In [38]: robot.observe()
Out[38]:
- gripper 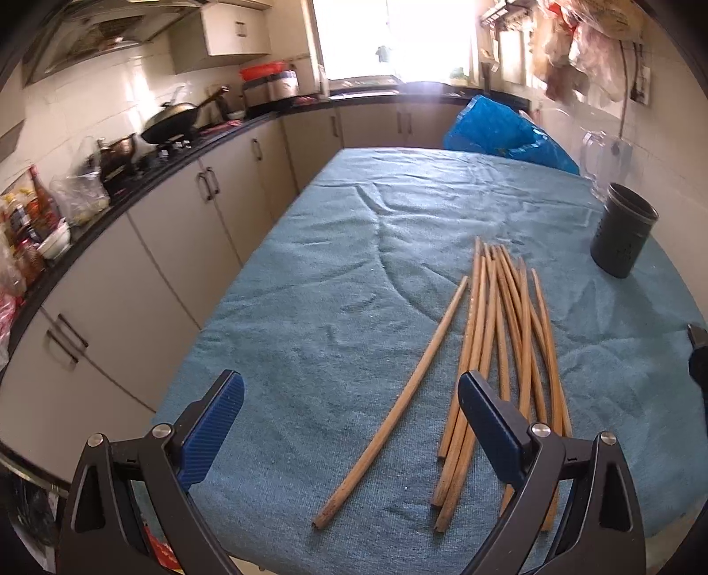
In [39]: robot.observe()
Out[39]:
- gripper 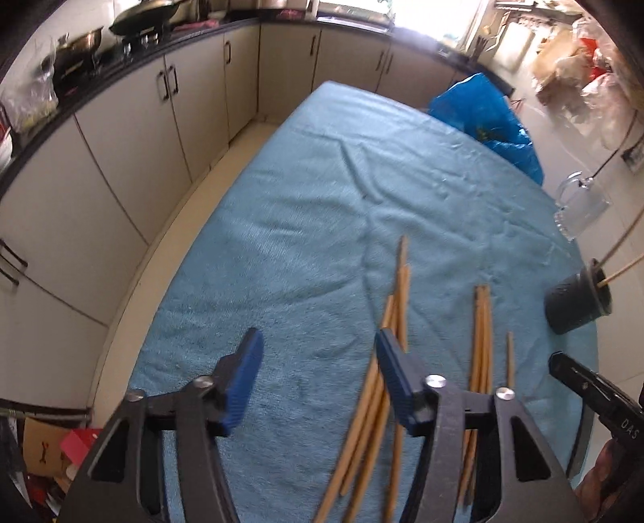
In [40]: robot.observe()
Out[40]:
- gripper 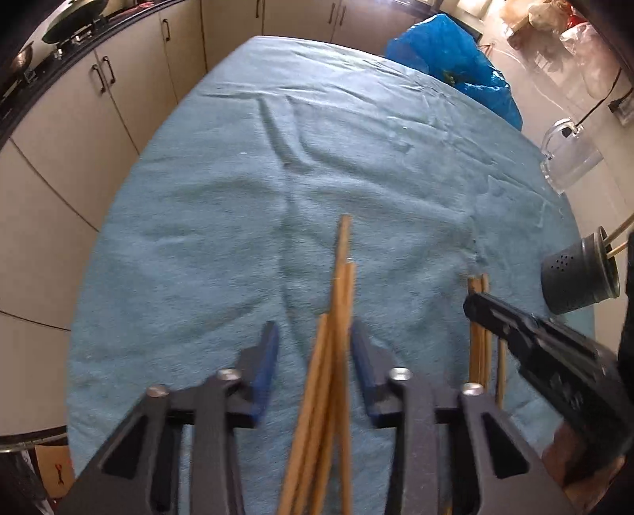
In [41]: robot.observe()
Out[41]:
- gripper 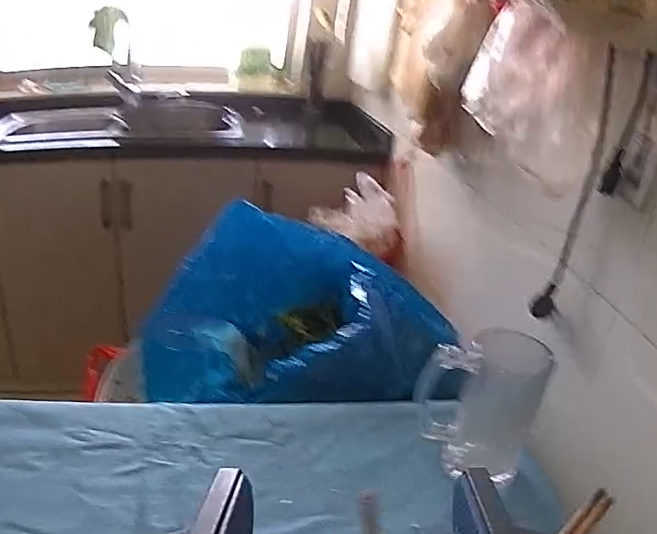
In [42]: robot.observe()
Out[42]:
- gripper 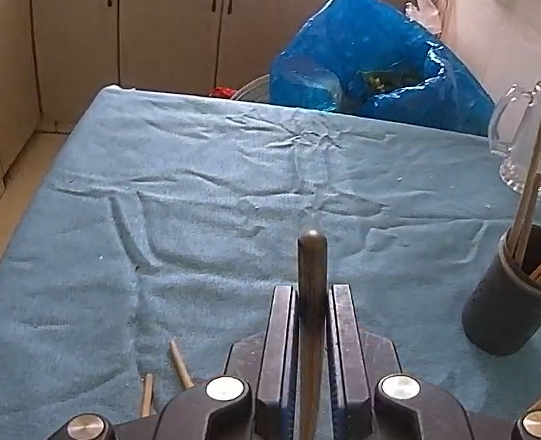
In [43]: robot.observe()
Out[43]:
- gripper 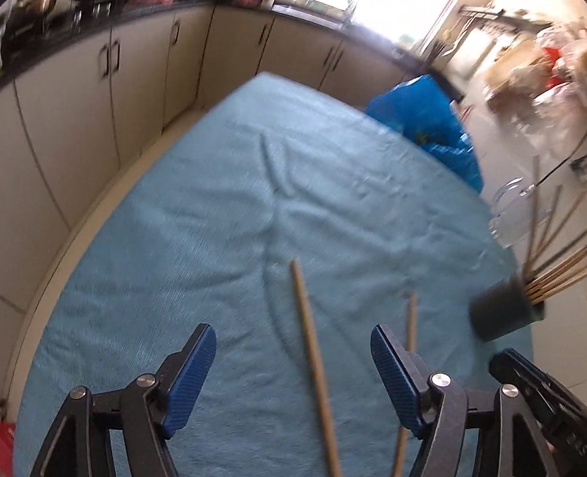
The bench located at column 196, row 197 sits 0.238 m from the camera.
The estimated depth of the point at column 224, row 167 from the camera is 0.272 m.
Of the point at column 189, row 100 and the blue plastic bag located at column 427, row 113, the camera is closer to the blue plastic bag located at column 427, row 113.
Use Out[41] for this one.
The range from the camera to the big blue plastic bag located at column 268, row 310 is 0.891 m.
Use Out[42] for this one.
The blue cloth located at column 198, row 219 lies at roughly 0.458 m from the camera.
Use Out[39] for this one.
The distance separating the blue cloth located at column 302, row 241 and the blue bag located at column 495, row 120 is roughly 0.804 m.
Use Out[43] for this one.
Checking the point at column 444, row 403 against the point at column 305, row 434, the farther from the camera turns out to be the point at column 305, row 434.
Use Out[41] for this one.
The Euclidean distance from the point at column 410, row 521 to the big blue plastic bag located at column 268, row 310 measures 0.465 m.
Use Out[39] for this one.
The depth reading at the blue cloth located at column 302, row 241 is 0.219 m.
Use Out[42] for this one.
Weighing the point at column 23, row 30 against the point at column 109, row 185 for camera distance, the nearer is the point at column 109, row 185.
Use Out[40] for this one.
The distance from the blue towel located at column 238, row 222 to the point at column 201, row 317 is 0.066 m.
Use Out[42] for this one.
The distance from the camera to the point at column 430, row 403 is 0.072 m.
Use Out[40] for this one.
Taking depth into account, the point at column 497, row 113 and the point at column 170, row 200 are 0.643 m apart.
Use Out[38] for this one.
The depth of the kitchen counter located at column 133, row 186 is 0.630 m.
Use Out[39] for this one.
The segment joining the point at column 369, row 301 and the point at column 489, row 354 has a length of 0.140 m.
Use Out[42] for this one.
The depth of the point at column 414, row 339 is 0.382 m.
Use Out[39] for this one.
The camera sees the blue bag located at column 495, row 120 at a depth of 0.537 m.
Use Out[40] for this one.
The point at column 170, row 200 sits 0.150 m from the camera.
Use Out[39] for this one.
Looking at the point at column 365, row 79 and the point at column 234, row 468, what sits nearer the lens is the point at column 234, row 468.
